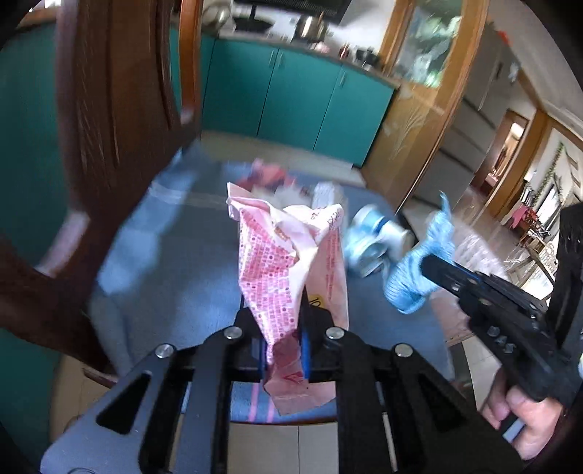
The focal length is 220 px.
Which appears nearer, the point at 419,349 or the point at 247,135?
the point at 419,349

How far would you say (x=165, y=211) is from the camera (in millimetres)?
273

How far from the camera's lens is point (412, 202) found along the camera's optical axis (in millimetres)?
1579

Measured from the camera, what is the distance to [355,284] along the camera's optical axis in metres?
0.258

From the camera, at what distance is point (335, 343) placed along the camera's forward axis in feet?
0.235

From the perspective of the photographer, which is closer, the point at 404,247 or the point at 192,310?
the point at 192,310

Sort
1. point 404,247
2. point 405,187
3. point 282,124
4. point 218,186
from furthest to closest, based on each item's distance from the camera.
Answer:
point 282,124, point 405,187, point 218,186, point 404,247

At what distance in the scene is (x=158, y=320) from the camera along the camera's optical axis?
0.560 feet

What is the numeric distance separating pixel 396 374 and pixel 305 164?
1.532 metres

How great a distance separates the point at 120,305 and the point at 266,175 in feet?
0.774

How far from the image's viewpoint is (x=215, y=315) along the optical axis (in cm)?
19.4

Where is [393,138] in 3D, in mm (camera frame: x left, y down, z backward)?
(-741, -643, -1263)

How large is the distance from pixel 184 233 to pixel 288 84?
138.2 cm

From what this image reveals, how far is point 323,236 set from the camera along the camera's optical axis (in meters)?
0.109

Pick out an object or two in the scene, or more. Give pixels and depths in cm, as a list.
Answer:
- blue chair cushion [175,263]: 22.2 cm
- crumpled pink printed plastic bag [288,263]: 9.2 cm

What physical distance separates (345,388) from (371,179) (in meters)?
1.657

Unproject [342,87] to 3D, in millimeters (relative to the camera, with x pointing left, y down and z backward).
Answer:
(-403, -984, -1221)

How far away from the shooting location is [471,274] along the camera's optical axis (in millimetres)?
113
